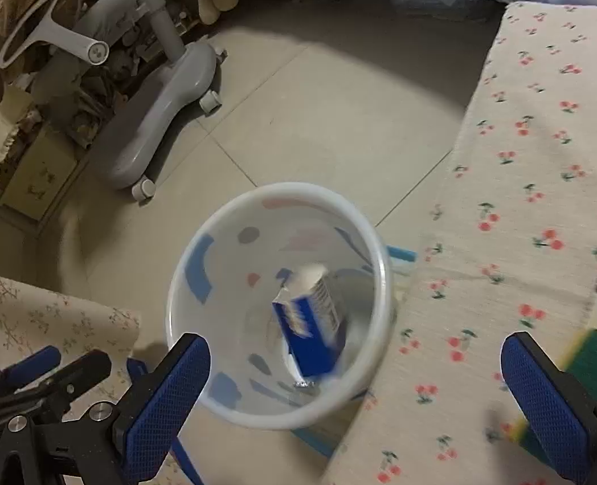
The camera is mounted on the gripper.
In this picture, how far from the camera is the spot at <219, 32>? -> 1283 mm.
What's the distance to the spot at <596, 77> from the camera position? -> 173 mm.
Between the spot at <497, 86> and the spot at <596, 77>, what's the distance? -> 86 mm.
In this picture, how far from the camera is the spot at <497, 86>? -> 221 mm.
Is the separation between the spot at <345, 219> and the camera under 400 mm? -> Yes.
